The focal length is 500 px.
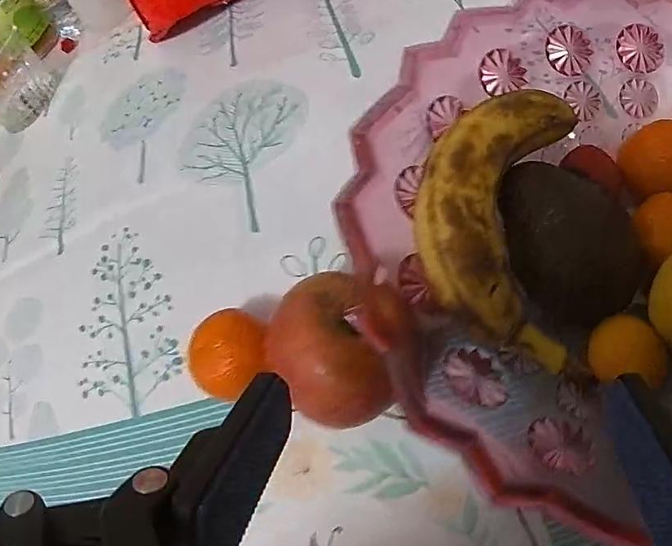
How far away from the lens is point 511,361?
19.1 centimetres

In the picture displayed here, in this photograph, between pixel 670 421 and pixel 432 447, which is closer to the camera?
pixel 670 421

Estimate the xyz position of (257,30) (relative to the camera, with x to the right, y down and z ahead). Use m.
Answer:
(-0.072, -0.195, 0.373)

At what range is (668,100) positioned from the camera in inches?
8.69

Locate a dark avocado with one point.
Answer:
(567, 245)

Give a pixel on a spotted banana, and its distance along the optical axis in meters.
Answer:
(461, 205), 0.187 meters

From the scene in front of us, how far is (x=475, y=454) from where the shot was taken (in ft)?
0.487

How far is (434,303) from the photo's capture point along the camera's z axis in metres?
0.197

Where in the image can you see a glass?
(26, 89)

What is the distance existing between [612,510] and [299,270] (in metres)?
0.195

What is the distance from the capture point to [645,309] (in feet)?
0.598

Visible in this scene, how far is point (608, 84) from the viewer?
0.759 ft

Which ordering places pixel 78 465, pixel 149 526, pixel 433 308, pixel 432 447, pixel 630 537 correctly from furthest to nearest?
pixel 78 465 > pixel 432 447 > pixel 433 308 > pixel 630 537 > pixel 149 526

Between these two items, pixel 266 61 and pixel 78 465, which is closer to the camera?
pixel 78 465

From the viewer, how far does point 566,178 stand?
194 millimetres

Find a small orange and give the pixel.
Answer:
(226, 355)

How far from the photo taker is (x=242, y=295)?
0.912ft

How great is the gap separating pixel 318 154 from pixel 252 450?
9.07 inches

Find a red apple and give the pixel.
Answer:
(323, 351)

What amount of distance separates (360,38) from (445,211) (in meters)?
0.210

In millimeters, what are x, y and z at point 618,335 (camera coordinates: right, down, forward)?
(109, 26, 172)

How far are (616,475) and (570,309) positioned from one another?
0.073 meters
